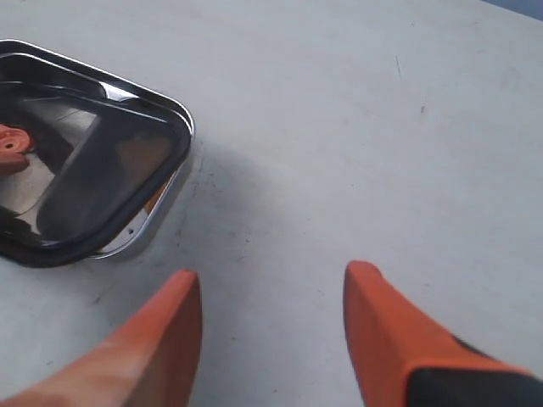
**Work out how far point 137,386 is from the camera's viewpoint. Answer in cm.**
6.7 centimetres

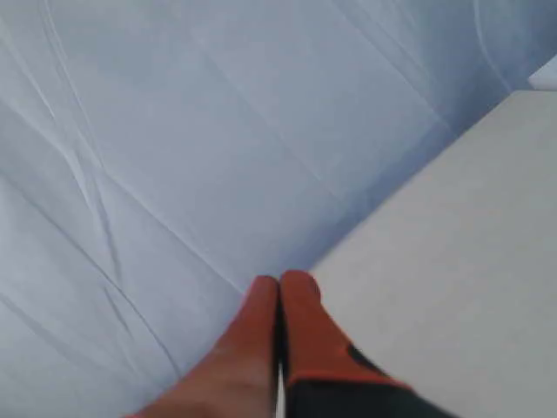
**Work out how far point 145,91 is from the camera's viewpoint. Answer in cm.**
62.5 centimetres

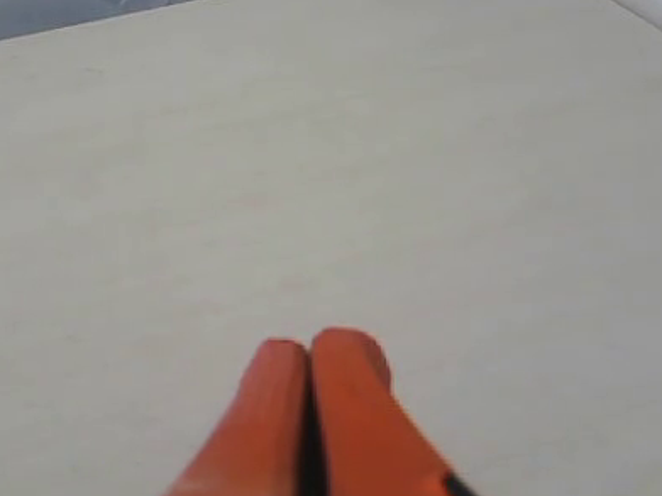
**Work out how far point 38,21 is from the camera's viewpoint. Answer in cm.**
67.3 centimetres

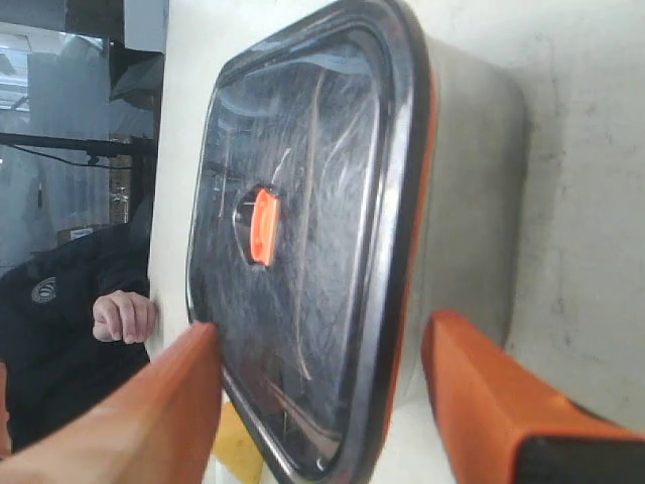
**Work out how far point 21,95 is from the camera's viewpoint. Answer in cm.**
204.0 centimetres

